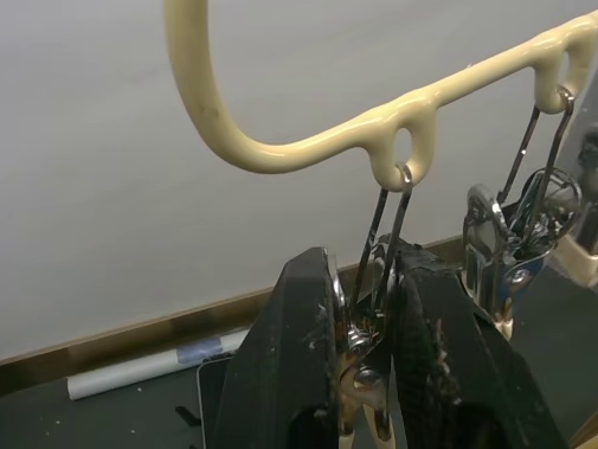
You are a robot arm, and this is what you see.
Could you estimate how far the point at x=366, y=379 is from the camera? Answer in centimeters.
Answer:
9.5 centimeters
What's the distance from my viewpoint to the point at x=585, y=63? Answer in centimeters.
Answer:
10.8 centimeters
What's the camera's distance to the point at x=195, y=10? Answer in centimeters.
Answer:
6.4 centimeters
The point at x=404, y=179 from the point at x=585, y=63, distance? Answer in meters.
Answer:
0.057 meters
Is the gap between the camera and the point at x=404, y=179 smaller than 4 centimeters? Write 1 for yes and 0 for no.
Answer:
0
